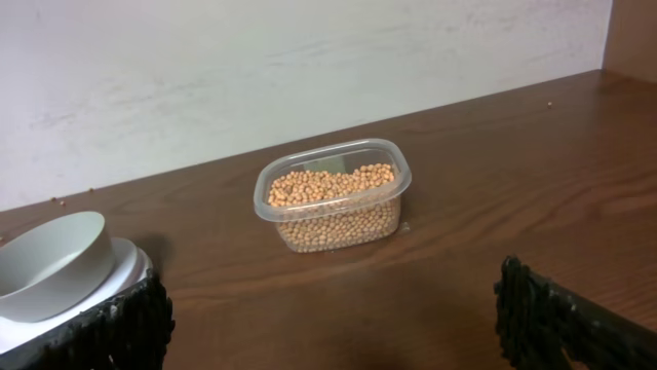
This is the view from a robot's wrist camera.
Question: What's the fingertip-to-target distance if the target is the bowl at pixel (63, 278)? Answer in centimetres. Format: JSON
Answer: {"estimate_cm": 29.8}

